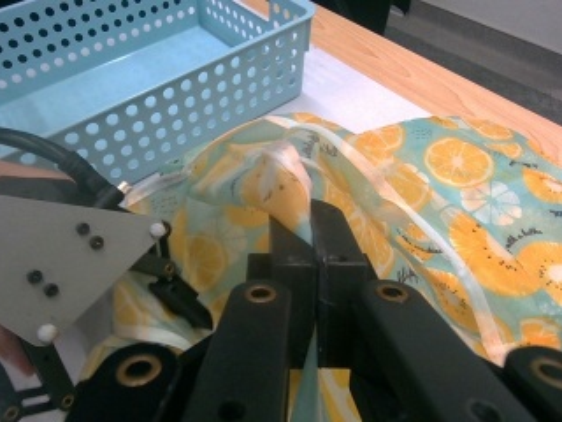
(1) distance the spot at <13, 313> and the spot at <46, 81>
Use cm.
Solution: 36 cm
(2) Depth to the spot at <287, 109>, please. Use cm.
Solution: 37 cm
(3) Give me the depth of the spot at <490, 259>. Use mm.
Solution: 247 mm
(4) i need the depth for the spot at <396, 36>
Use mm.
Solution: 1655 mm
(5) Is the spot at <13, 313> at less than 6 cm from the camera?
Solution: no
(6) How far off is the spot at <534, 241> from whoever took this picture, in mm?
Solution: 266 mm
